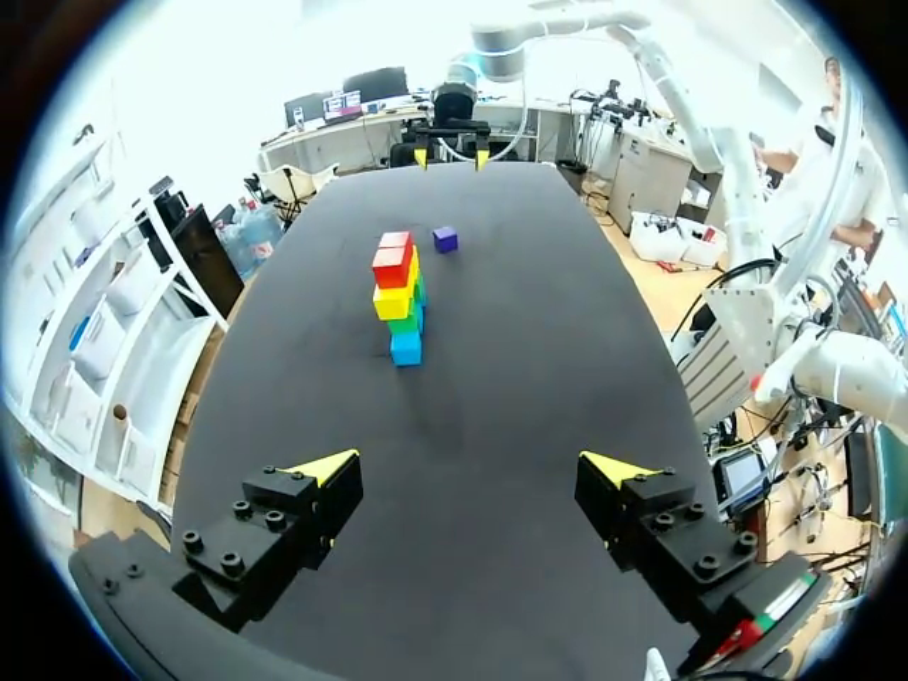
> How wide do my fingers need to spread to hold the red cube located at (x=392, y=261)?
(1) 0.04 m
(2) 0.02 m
(1) 0.04 m
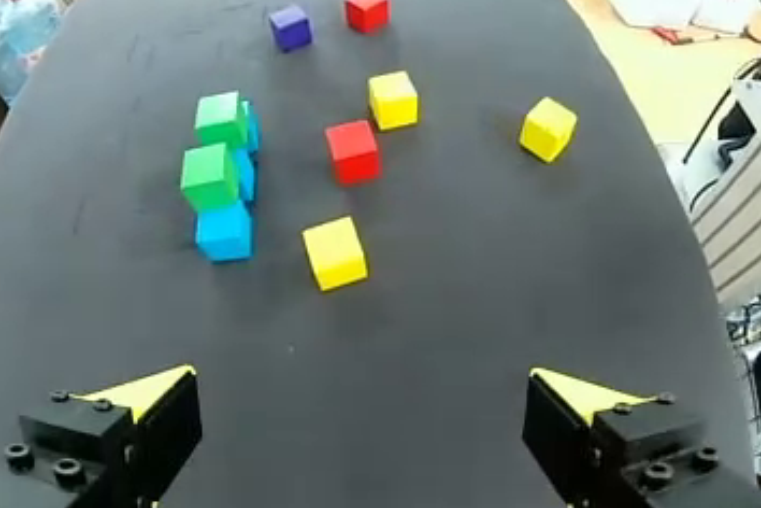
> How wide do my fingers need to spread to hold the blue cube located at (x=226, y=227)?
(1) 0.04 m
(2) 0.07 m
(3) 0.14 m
(1) 0.04 m
